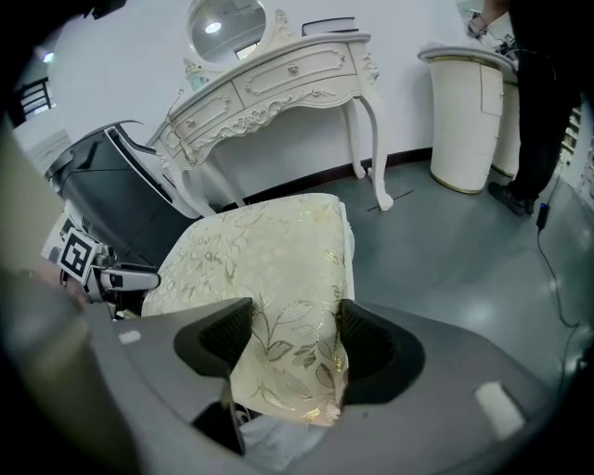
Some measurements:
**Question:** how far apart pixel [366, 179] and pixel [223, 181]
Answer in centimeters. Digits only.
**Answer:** 101.8

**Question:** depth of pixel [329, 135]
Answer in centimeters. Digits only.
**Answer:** 78.3

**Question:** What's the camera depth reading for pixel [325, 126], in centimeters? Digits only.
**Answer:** 74.1

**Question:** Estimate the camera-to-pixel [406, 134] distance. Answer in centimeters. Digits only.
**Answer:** 70.9

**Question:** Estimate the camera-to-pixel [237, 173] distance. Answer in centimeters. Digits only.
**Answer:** 95.3

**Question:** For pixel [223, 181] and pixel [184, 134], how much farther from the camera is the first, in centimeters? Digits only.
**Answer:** 53.1

